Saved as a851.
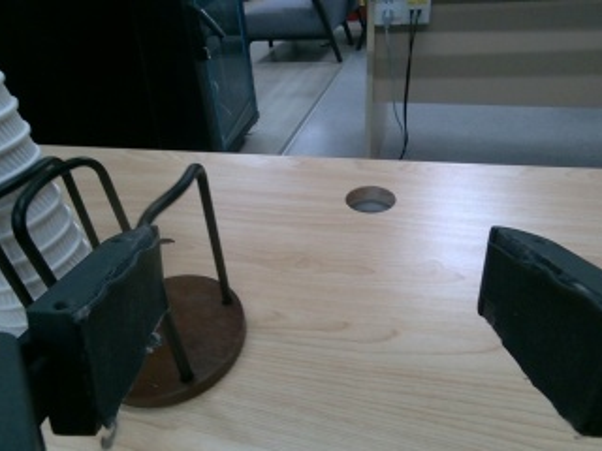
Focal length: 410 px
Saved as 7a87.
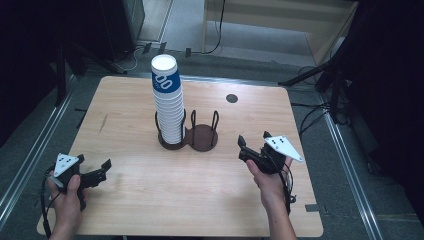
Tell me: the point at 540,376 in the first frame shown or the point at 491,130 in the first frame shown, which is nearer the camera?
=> the point at 540,376 in the first frame shown
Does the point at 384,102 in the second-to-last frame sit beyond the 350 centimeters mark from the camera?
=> no
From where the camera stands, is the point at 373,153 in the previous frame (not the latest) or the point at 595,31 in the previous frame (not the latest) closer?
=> the point at 595,31 in the previous frame (not the latest)
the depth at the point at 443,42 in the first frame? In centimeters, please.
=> 134 centimeters
